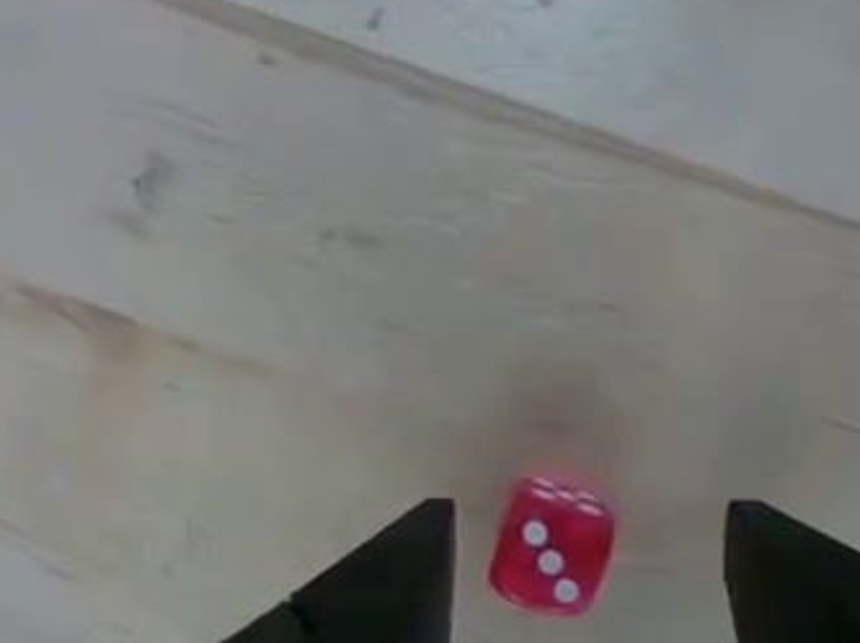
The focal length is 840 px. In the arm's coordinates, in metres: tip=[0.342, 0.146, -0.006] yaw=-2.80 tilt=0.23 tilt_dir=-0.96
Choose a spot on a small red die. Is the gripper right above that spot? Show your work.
Small red die: pixel (548, 543)
Where the gripper would land: (593, 529)
Offset right in the picture ≈ -0.006 m
Offset up in the picture ≈ 0.001 m
Picture right, in the arm's axes = (cos(yaw), sin(yaw)) = (cos(-2.80), sin(-2.80)) = (-0.942, -0.335)
Picture up, in the arm's axes = (-sin(yaw), cos(yaw)) = (0.335, -0.942)
Move = offset right × picture right + offset up × picture up = -0.006 × (-0.942, -0.335) + 0.001 × (0.335, -0.942) = (0.006, 0.001) m
Target = tip + move = (0.342, 0.146) + (0.006, 0.001) = (0.348, 0.147) m
Length of the move = √(0.006² + 0.001²) = 0.006 m
Lined up (within 0.02 m)? 0.006 < 0.02, so yes
